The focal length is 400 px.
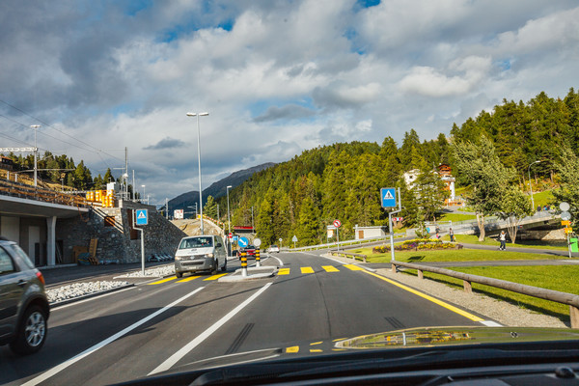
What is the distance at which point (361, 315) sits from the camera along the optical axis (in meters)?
7.82

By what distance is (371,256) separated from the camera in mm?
35781

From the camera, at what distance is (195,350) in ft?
18.4

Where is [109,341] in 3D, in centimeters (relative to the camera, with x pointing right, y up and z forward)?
(-297, -244, 655)

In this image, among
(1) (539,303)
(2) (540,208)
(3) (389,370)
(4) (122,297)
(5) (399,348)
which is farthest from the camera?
(2) (540,208)

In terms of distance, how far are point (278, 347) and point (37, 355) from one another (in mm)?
4602

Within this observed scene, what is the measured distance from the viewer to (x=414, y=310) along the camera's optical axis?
8086 mm

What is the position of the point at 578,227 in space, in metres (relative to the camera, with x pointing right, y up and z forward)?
(25.23, -2.99, 34.69)

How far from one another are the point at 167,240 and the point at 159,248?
13.0 feet

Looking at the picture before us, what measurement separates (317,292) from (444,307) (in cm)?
409

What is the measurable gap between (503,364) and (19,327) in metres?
6.37

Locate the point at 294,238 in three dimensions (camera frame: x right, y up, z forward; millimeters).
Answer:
(784, -6774, 58719)

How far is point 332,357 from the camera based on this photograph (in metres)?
2.49

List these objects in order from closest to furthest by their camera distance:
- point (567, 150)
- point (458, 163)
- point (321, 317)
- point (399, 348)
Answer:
point (399, 348)
point (321, 317)
point (567, 150)
point (458, 163)

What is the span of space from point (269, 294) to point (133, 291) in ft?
18.9

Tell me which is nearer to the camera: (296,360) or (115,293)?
(296,360)

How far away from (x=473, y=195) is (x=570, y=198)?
17511mm

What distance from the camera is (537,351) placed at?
2291 millimetres

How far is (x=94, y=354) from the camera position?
18.8 ft

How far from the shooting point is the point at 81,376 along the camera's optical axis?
15.3ft

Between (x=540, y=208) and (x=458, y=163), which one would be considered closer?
(x=458, y=163)

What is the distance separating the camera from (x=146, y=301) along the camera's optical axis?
37.4 feet

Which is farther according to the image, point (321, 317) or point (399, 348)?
point (321, 317)
